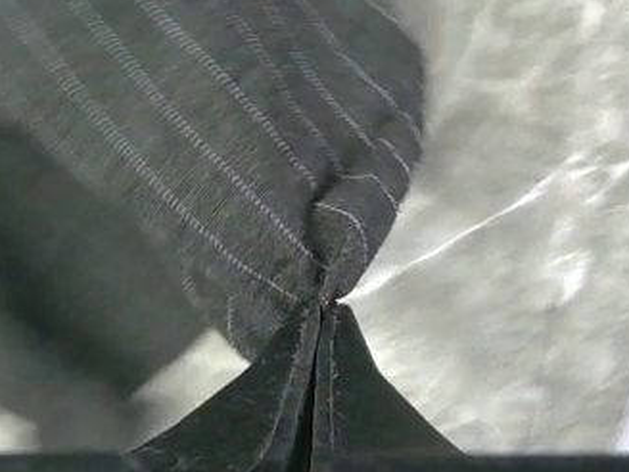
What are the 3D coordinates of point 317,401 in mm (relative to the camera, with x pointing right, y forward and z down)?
(0, 96, 21)

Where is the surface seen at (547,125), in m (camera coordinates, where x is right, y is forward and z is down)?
(0.120, 0.383, -0.057)

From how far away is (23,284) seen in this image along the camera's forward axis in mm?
333

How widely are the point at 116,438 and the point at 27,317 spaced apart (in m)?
0.070

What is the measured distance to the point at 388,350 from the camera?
1.262ft

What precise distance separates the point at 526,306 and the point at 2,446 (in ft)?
0.879

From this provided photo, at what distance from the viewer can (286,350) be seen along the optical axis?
0.380 feet

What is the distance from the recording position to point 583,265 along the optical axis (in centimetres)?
39.3

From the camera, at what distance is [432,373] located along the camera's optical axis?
1.274 feet

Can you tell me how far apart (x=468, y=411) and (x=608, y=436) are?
0.270 ft

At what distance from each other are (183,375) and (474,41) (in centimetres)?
22.0

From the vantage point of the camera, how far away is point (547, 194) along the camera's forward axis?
387 millimetres

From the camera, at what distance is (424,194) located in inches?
14.93

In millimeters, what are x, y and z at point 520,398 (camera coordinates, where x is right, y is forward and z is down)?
(109, 396, 86)

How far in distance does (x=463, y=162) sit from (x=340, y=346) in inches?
10.92

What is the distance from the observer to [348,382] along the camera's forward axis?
101 millimetres

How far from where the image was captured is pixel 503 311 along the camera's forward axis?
15.35 inches

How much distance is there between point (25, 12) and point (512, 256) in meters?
0.253
